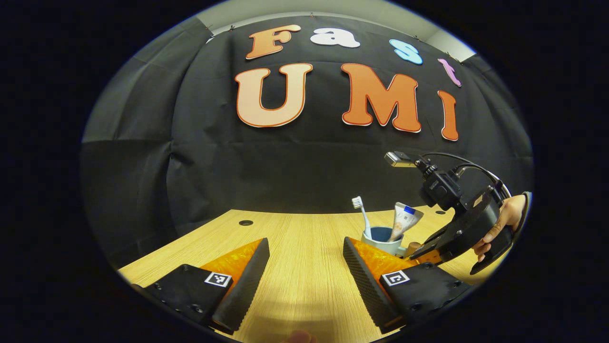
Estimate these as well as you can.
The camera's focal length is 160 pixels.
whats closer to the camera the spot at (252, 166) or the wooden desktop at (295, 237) the wooden desktop at (295, 237)
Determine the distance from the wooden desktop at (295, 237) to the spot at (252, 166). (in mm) 365 mm
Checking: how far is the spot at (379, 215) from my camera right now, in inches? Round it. 23 in
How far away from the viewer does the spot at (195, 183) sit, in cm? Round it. 56 cm
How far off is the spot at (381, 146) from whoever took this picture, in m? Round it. 0.56 m
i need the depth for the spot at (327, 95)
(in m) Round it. 0.52 m
